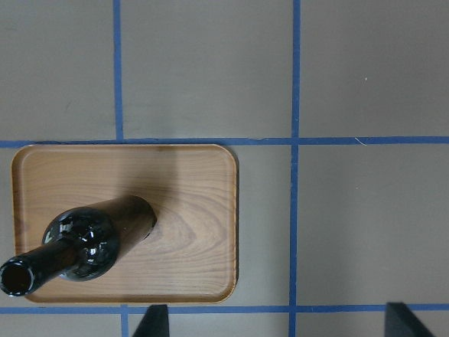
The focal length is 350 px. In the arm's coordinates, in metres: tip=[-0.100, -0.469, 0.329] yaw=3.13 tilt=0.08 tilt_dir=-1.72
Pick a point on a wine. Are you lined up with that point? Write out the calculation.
Wine: at (80, 243)
Where the gripper would land: (255, 217)
Gap right in the picture ≈ -0.163 m
Gap up in the picture ≈ 0.002 m
Picture right, in the arm's axes = (cos(yaw), sin(yaw)) = (cos(3.13), sin(3.13)) = (-1.000, 0.012)
Picture up, in the arm's axes = (-sin(yaw), cos(yaw)) = (-0.012, -1.000)
Move = gap right * picture right + gap up * picture up = -0.163 * (-1.000, 0.012) + 0.002 * (-0.012, -1.000) = (0.163, -0.004) m
New position = tip + move = (-0.100, -0.469) + (0.163, -0.004) = (0.063, -0.473) m
Length of the move = sqrt(0.163^2 + (-0.004)^2) = 0.163 m
Lined up (within 0.02 m)? 0.163 >= 0.02, so no
